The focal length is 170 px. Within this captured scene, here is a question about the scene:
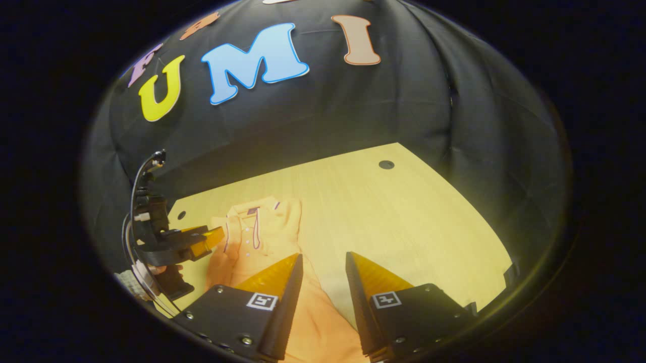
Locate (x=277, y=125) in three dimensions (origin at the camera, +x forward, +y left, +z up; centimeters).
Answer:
(53.1, 16.8, 24.6)

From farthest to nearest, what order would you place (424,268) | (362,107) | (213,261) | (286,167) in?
(286,167) > (362,107) > (213,261) > (424,268)

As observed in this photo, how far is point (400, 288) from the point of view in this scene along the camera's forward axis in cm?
7.6

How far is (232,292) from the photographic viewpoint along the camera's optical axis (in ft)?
0.209

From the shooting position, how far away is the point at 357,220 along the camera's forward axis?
0.375 m

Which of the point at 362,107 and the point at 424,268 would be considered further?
the point at 362,107

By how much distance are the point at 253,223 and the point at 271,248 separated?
0.123 m

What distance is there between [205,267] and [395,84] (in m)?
0.944

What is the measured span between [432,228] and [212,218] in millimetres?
623

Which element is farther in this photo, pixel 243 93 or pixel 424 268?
pixel 243 93

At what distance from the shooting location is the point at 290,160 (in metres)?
0.639

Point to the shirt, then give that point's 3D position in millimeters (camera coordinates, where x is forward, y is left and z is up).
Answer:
(262, 231), at (376, 156, -133)

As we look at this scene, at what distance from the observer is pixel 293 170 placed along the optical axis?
0.627 metres

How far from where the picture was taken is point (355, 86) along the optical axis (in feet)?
1.593

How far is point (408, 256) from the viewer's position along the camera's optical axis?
263 millimetres

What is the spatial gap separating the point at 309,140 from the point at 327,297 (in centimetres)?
57.5

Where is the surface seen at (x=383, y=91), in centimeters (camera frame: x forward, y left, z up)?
(50.3, -23.6, 42.4)

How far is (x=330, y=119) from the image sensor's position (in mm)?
564
